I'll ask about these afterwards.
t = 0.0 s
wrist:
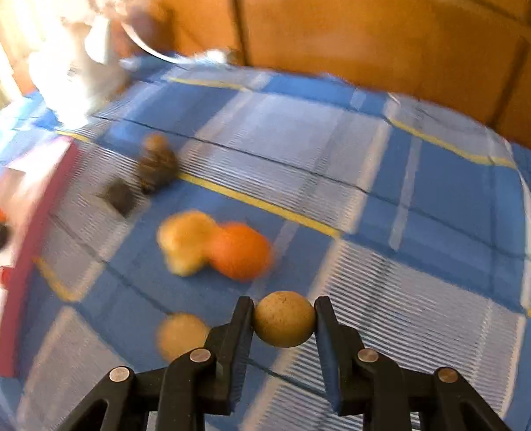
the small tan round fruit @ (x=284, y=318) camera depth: 0.10 m
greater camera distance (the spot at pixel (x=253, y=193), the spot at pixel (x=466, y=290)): The spot at pixel (x=253, y=193)
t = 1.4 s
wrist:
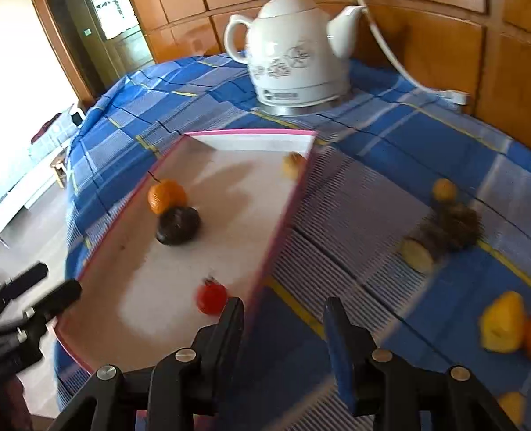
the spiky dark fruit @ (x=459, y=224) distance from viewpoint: 0.18 m
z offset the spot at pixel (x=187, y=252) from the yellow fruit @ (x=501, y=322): 0.13 m
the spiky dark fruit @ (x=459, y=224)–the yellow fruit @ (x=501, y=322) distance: 0.09 m
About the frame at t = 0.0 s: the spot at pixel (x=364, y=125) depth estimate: 0.26 m
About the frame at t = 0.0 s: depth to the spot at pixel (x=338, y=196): 0.21 m
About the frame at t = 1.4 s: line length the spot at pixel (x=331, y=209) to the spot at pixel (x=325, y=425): 0.18 m
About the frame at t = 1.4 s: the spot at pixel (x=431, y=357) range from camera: 0.14 m
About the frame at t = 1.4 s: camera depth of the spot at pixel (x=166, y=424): 0.04 m
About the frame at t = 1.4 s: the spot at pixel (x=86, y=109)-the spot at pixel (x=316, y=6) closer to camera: The spot at pixel (x=316, y=6)
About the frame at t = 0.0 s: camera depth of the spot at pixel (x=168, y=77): 0.39 m
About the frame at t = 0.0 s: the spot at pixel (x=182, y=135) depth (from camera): 0.28 m
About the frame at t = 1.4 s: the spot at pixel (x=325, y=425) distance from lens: 0.13 m
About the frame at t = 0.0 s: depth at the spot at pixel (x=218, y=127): 0.28 m
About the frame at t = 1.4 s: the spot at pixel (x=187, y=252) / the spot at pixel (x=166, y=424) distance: 0.21 m
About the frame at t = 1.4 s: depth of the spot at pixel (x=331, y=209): 0.24 m
